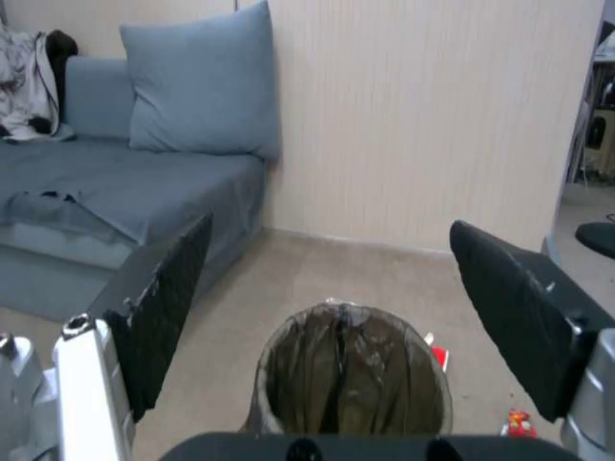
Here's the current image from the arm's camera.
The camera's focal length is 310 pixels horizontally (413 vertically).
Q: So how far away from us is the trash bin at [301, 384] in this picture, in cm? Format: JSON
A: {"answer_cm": 51.2}
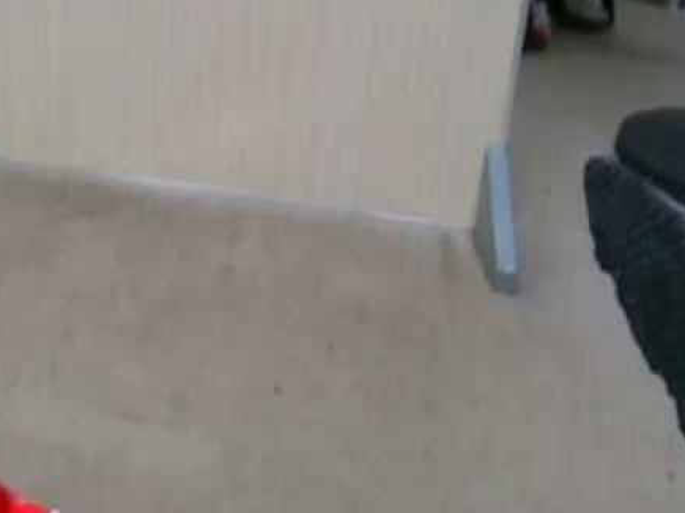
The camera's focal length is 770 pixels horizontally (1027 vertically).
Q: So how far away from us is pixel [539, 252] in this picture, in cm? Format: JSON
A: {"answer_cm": 120.2}
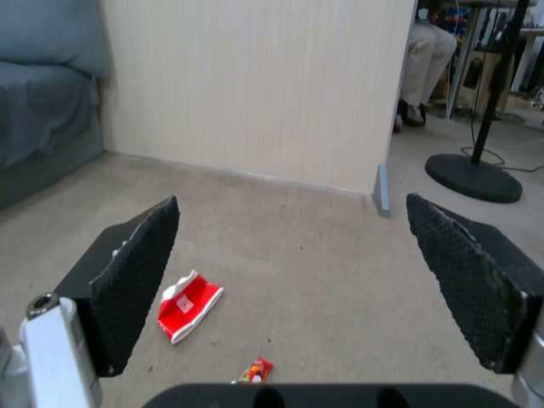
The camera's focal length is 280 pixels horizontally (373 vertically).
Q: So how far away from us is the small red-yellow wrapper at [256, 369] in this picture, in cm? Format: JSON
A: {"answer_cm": 52.5}
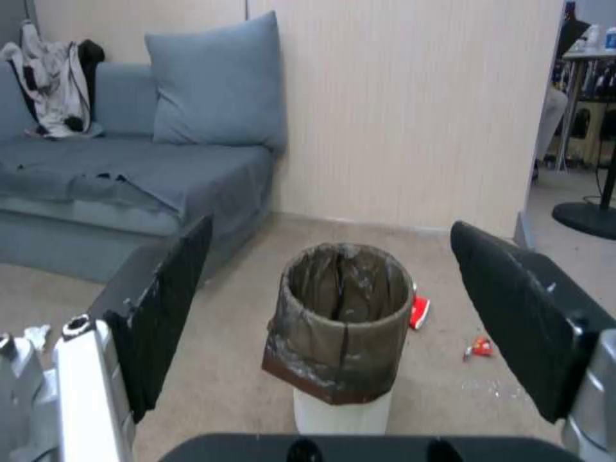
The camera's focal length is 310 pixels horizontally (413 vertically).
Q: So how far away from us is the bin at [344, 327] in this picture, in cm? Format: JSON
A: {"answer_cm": 48.0}
